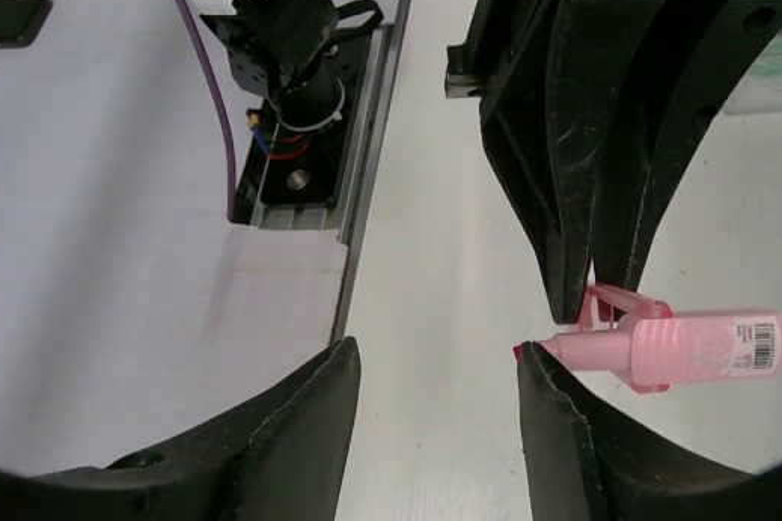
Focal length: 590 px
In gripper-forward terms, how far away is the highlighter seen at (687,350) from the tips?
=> About 0.7cm.
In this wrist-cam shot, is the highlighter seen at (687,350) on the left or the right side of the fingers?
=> Right, as far as I can tell.
